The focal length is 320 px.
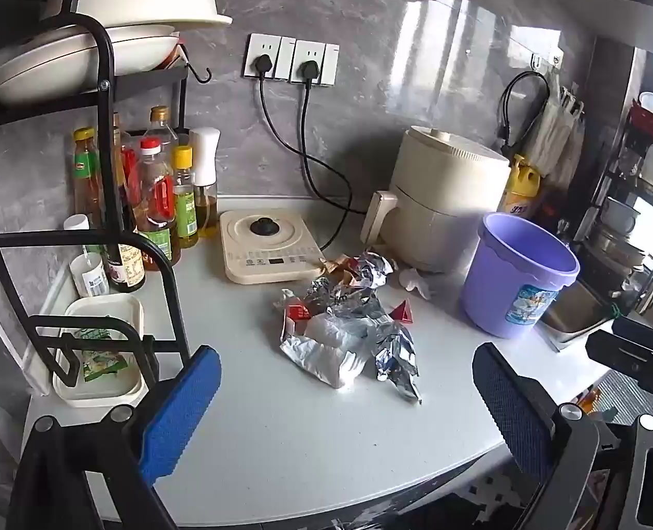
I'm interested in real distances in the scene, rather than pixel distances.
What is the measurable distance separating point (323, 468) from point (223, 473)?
0.341 ft

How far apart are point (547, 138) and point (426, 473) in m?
0.88

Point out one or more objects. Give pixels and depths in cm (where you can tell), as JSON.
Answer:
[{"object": "black dish rack", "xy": [102, 81], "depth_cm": 14.5}, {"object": "purple bucket", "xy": [515, 278], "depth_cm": 41.0}, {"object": "white tray", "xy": [102, 357], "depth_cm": 29.9}, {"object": "red wrapper", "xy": [402, 313]}, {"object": "foil ball", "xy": [371, 271], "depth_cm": 49.6}, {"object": "white tissue", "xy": [415, 282], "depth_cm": 54.5}]

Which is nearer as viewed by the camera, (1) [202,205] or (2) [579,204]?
(1) [202,205]

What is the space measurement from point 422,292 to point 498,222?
0.19 meters

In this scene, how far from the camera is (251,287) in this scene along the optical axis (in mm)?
499

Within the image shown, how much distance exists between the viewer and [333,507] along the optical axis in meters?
0.25

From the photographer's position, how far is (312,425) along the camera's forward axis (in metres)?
0.32

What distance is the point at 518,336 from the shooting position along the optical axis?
471mm

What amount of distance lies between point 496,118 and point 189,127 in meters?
0.74

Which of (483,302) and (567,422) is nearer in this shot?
(567,422)

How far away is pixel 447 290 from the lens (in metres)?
0.58

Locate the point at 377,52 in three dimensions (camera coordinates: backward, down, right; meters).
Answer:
(-0.536, -0.431, 0.098)

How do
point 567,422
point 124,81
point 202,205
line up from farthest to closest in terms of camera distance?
point 202,205 → point 124,81 → point 567,422

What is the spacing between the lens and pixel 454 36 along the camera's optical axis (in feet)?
1.76

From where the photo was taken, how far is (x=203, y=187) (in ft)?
1.79

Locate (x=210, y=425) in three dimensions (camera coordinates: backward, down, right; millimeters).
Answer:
(-299, 175, -129)

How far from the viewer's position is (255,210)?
65.4 centimetres
